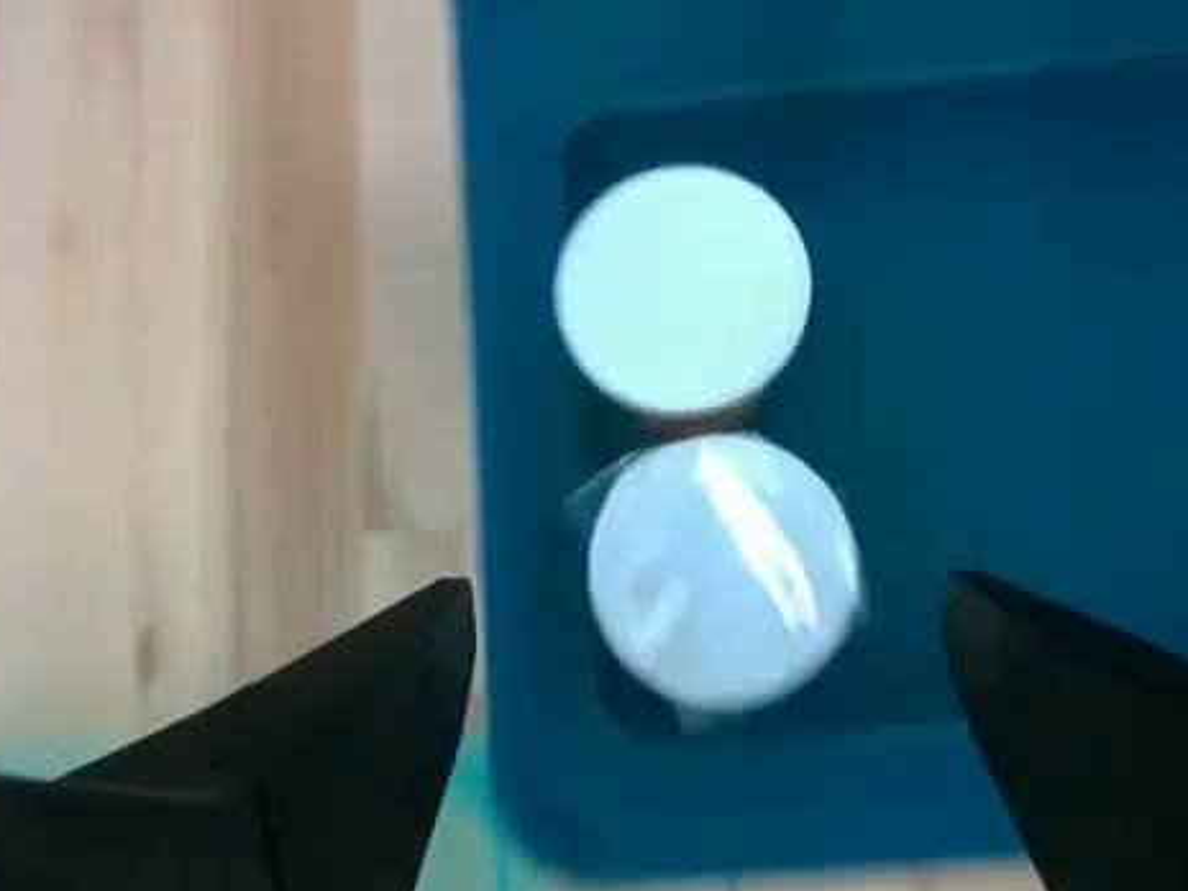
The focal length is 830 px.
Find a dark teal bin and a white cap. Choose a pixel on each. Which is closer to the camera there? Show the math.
Dark teal bin: at (1107, 185), depth ≈ 21.5 cm
White cap: at (684, 277), depth ≈ 14.7 cm
Compare the depths: 14.7 < 21.5
Answer: white cap
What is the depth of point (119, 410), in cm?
22.4
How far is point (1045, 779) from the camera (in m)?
0.083
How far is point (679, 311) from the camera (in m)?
0.146
